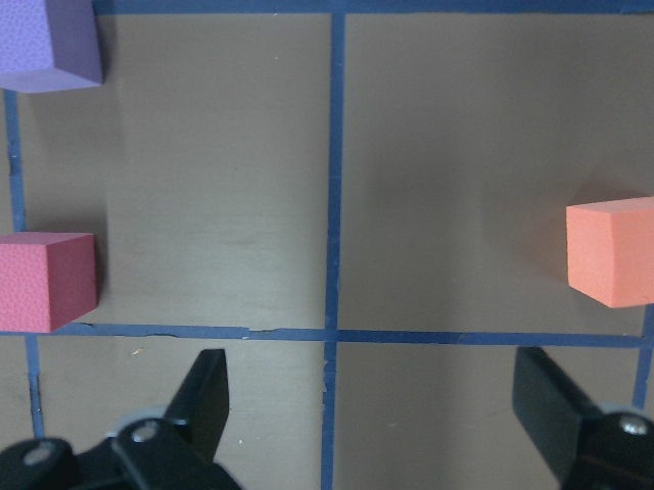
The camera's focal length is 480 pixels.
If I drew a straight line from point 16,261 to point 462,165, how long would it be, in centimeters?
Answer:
30.7 cm
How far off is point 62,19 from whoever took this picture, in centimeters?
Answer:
29.6 cm
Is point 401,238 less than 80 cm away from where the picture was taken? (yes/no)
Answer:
yes
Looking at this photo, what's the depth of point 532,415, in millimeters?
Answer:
131 mm
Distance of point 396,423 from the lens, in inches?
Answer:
15.0 in
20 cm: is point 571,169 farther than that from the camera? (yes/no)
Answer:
yes
